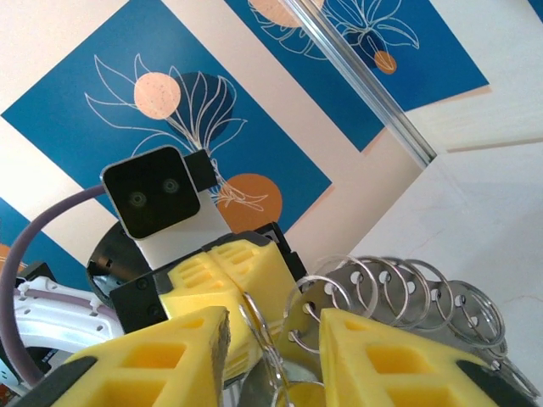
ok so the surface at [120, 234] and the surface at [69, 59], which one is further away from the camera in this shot The surface at [69, 59]
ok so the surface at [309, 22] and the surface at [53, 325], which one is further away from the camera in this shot The surface at [309, 22]
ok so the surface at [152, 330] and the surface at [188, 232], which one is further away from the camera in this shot The surface at [188, 232]
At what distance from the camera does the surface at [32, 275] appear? 40.2 centimetres
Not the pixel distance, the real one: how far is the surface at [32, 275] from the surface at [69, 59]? 50.1 centimetres
